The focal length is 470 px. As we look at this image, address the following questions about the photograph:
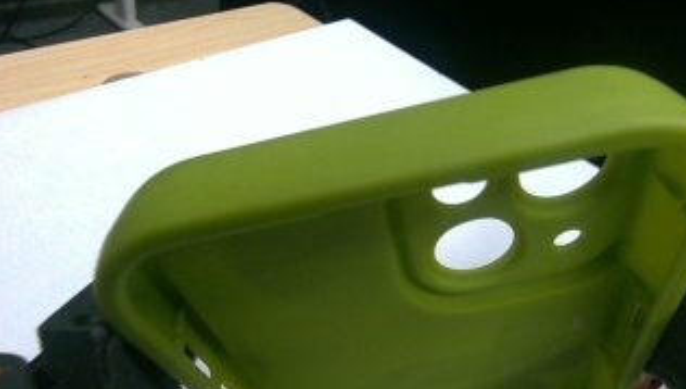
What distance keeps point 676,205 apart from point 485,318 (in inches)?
1.39

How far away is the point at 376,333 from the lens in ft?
0.268

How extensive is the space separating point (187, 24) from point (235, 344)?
46.3 centimetres

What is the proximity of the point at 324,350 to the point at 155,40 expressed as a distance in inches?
17.04

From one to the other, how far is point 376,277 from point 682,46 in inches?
28.61

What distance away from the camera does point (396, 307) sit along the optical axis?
0.078m

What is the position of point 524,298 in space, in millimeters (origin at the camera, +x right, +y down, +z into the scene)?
(32, 18, 79)

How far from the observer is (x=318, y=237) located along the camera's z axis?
6.8 centimetres

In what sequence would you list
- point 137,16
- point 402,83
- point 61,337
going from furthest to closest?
point 137,16 > point 402,83 > point 61,337

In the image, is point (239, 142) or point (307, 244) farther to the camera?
point (239, 142)

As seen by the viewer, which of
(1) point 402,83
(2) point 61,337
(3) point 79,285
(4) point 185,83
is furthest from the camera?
(1) point 402,83

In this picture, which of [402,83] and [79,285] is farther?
[402,83]

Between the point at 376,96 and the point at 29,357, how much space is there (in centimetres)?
30.9

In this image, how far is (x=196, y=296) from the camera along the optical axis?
7.2 cm

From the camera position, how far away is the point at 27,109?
31.4 cm

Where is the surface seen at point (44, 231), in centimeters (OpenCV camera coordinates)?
(-15.4, 1.9, 25.2)

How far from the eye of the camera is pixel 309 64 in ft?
1.408

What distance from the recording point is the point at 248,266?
0.229 ft

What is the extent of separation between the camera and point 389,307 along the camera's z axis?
0.078 meters

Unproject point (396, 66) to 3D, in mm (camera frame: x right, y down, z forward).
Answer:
(53, -124, 463)

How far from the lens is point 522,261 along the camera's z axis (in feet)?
0.249

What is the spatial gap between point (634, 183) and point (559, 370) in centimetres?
4.6
